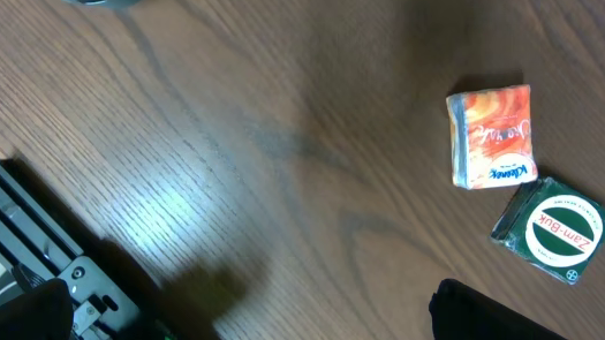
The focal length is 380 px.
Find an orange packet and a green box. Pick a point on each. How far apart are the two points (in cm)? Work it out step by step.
Orange packet: pixel (490, 112), depth ≈ 27.1 cm
Green box: pixel (553, 226), depth ≈ 28.2 cm
Difference across the image ≈ 10.2 cm
Depth difference = 28.2 − 27.1 = 1.1 cm
Total distance = √(difference across the image² + depth difference²) = √(10.2² + 1.1²) = 10.3 cm
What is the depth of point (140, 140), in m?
0.316
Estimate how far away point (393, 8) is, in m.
0.300
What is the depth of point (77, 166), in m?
0.320
